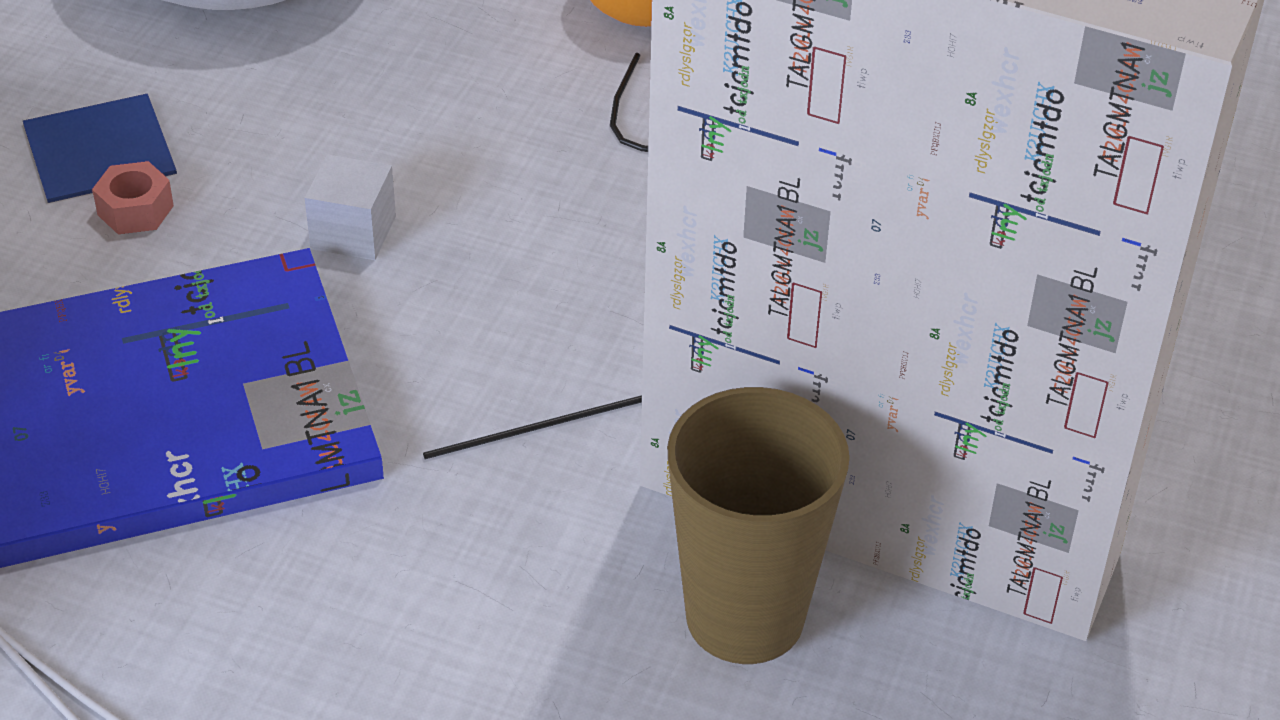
How do the tile at (95, 144) and the cup at (745, 555) compare, which is closer to the camera? The cup.
What's the camera depth reading for the spot at (1122, 456)? 0.862 m.
Okay, how far behind the spot at (771, 621) does the spot at (413, 151) sit? 0.247 m.
If you measured from the camera, would the nut at (132, 186) or the spot at (779, 534) be closer? The spot at (779, 534).
Guess how far the spot at (637, 380) is from the lens. 1.043 m.
Is the spot at (128, 678) more than 2 m from where the picture was taken? No.
